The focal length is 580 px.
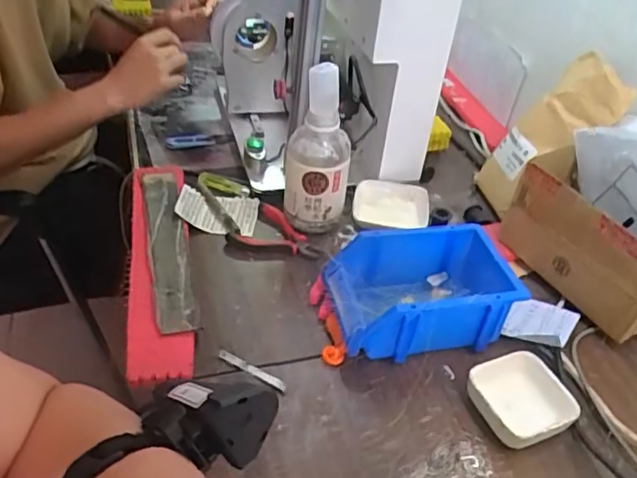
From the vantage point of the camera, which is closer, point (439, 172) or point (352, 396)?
point (352, 396)

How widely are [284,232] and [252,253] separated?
0.055 m

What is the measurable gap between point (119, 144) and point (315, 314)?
0.562 m

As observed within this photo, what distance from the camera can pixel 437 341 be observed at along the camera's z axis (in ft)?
1.981

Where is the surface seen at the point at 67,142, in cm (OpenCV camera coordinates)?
(-38.8, -15.0, 90.9)

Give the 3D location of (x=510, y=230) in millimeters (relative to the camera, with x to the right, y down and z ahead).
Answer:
(244, -11, 738)

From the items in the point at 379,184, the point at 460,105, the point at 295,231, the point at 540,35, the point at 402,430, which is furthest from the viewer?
the point at 460,105

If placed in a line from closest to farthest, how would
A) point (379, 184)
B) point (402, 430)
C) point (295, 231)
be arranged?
point (402, 430) → point (295, 231) → point (379, 184)

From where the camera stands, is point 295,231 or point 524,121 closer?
point 295,231

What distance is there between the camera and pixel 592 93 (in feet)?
2.488

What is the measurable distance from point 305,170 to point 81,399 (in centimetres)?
40.5

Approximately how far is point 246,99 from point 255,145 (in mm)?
160

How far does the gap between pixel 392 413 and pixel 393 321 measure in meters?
0.086

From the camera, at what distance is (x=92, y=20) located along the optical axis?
1.013 meters

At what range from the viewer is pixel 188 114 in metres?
0.979

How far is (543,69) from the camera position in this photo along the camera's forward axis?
1048mm

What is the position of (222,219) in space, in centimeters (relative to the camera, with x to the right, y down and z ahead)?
(-12.4, -2.5, 75.2)

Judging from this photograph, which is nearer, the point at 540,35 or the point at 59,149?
the point at 59,149

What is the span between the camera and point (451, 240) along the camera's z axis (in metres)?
0.670

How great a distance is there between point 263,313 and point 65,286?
0.459 metres

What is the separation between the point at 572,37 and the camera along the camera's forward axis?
100.5 centimetres

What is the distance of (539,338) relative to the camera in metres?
0.625

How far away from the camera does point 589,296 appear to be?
2.156 feet
